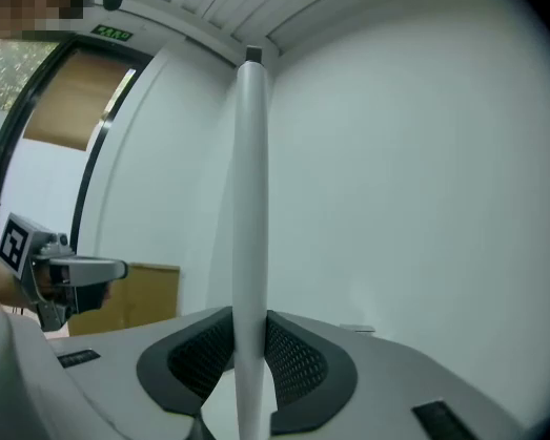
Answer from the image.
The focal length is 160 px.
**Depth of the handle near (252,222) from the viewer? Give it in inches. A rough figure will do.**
Approximately 4in.

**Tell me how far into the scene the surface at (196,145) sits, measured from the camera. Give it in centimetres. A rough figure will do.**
Approximately 109cm.

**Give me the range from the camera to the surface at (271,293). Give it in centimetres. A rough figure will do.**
Approximately 69cm.

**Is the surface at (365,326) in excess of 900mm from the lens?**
Nope.

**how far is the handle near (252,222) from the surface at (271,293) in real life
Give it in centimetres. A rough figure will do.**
Approximately 68cm.

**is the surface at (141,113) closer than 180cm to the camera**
Yep.

